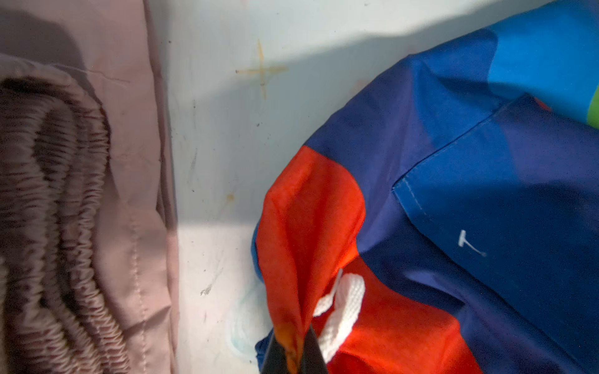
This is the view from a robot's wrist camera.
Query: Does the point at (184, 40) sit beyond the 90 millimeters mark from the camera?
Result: Yes.
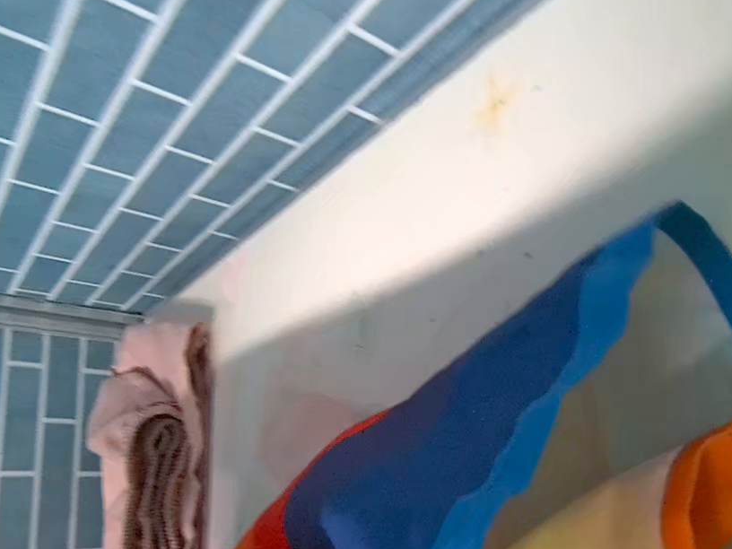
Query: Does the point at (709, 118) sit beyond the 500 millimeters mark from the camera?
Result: No.
